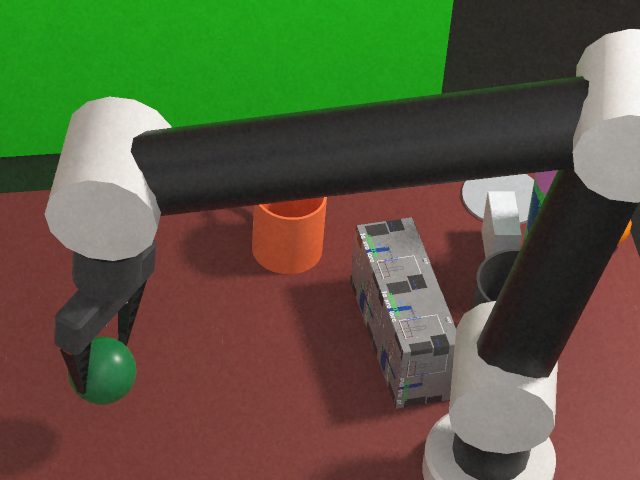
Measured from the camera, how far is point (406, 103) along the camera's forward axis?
6.341ft

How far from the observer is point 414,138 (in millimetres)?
1913

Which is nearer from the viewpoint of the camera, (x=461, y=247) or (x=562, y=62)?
(x=461, y=247)

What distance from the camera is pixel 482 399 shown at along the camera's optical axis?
2.10 m

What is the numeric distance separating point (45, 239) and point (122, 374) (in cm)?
31.2

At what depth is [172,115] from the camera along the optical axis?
12.378ft

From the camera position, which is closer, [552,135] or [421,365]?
[552,135]

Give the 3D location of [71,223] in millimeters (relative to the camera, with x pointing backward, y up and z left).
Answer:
(-1988, 14, 218)

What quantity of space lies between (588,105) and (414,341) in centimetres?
46.6

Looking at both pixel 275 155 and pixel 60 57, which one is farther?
pixel 60 57

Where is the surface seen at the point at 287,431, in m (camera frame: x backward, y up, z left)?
(-2.291, -0.193, 0.033)

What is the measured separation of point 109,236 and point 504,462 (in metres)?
0.47

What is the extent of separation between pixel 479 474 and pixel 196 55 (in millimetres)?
1605

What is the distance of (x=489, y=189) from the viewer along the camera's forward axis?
8.347 ft

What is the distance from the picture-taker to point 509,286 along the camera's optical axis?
6.745ft

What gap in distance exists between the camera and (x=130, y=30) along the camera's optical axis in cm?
362.4

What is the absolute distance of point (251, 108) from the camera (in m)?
3.79
